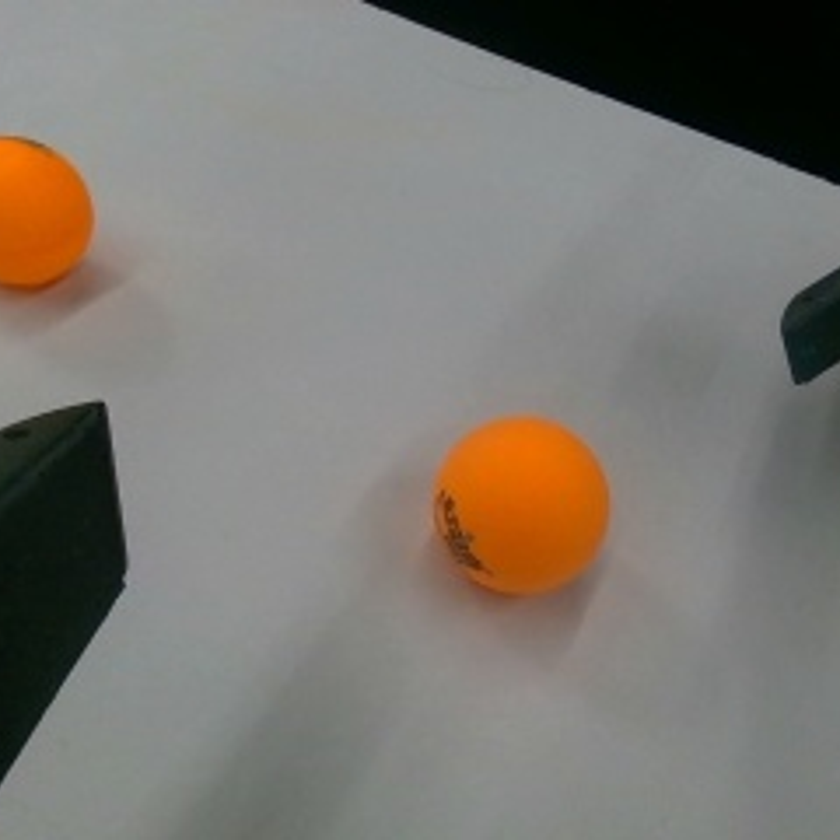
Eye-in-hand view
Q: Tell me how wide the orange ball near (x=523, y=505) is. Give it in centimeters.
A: 3.7 centimeters
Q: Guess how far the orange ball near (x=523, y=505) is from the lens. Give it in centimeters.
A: 15.8 centimeters
